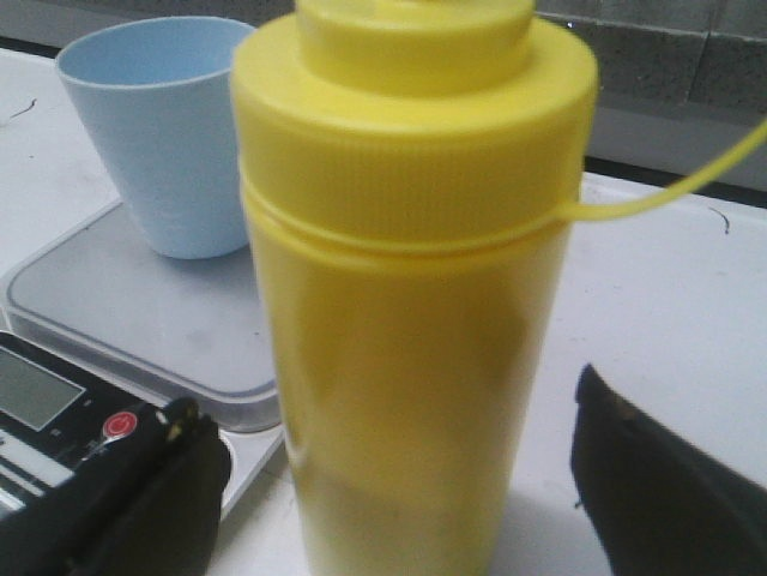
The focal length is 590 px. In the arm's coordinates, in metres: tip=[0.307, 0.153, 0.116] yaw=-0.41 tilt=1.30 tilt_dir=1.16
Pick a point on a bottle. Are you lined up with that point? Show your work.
Bottle: pixel (414, 131)
Spot straight below the gripper: (395, 436)
Offset right in the picture ≈ 0.002 m
Offset up in the picture ≈ 0.002 m
Picture right, in the arm's axes = (cos(yaw), sin(yaw)) = (cos(-0.41), sin(-0.41)) = (0.917, -0.399)
Picture up, in the arm's axes = (-sin(yaw), cos(yaw)) = (0.399, 0.917)
Move = offset right × picture right + offset up × picture up = 0.002 × (0.917, -0.399) + 0.002 × (0.399, 0.917) = (0.003, 0.001) m
Goal = tip + move = (0.307, 0.153) + (0.003, 0.001) = (0.310, 0.154) m
Distance to move = √(0.003² + 0.001²) = 0.003 m
Lined up (within 0.02 m)? 0.003 < 0.02, so yes
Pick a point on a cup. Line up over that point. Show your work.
Cup: pixel (163, 66)
Spot straight below the gripper: (395, 436)
Offset right in the picture ≈ -0.096 m
Offset up in the picture ≈ 0.183 m
Picture right, in the arm's axes = (cos(yaw), sin(yaw)) = (cos(-0.41), sin(-0.41)) = (0.917, -0.399)
Picture up, in the arm's axes = (-sin(yaw), cos(yaw)) = (0.399, 0.917)
Move = offset right × picture right + offset up × picture up = -0.096 × (0.917, -0.399) + 0.183 × (0.399, 0.917) = (-0.015, 0.206) m
Goal = tip + move = (0.307, 0.153) + (-0.015, 0.206) = (0.292, 0.359) m
Distance to move = √((-0.015)² + 0.206²) = 0.207 m
Lined up before moving (within 0.02 m)? 0.207 ≥ 0.02, so no
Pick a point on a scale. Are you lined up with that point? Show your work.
Scale: pixel (169, 329)
Spot straight below the gripper: (395, 436)
Offset right in the picture ≈ -0.085 m
Offset up in the picture ≈ 0.098 m
Picture right, in the arm's axes = (cos(yaw), sin(yaw)) = (cos(-0.41), sin(-0.41)) = (0.917, -0.399)
Picture up, in the arm's axes = (-sin(yaw), cos(yaw)) = (0.399, 0.917)
Move = offset right × picture right + offset up × picture up = -0.085 × (0.917, -0.399) + 0.098 × (0.399, 0.917) = (-0.039, 0.124) m
Goal = tip + move = (0.307, 0.153) + (-0.039, 0.124) = (0.268, 0.277) m
Distance to move = √((-0.039)² + 0.124²) = 0.130 m
Lined up (within 0.02 m)? 0.130 ≥ 0.02, so no
